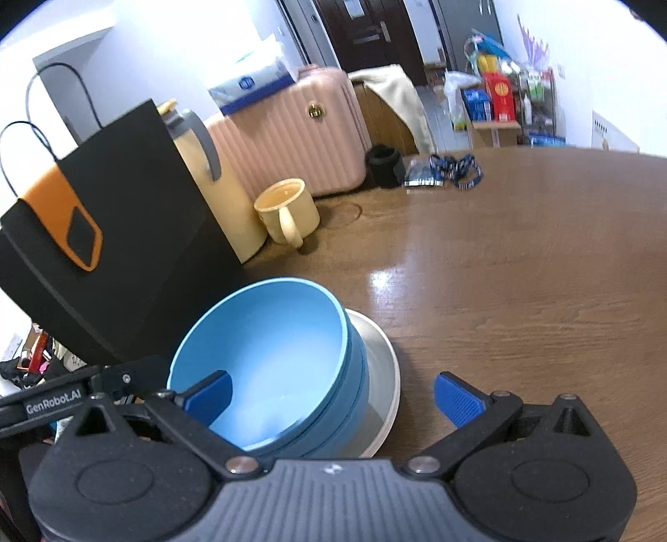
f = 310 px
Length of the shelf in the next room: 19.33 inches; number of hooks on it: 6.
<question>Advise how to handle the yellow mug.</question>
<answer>Hold it firmly by its handle and keep it upright so that nothing inside spills.</answer>
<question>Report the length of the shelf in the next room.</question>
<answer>19.33 inches</answer>
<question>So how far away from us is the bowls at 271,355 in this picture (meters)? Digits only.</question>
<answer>0.276</answer>
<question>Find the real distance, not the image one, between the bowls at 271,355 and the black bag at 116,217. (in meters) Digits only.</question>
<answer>0.226</answer>
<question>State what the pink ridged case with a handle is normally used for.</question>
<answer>It is normally used for carrying clothes and other belongings when travelling.</answer>
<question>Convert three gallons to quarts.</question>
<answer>Three gallons is equal to 12 quarts.</answer>
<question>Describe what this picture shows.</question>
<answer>A black robotic gripper with blue pads reaches toward stacked blue bowls on a white plate, on a brown wooden table that also holds a yellow mug, a black bag and a pink case.</answer>
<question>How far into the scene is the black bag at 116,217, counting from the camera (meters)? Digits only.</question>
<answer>0.265</answer>
